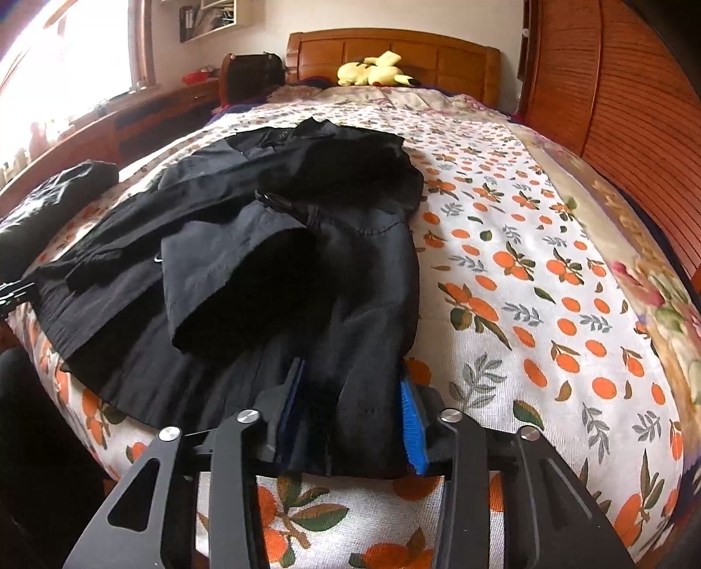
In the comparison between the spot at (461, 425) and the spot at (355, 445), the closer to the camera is the spot at (461, 425).
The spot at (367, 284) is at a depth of 162 millimetres.
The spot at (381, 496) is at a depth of 91 millimetres.
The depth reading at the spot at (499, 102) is 1292 millimetres.
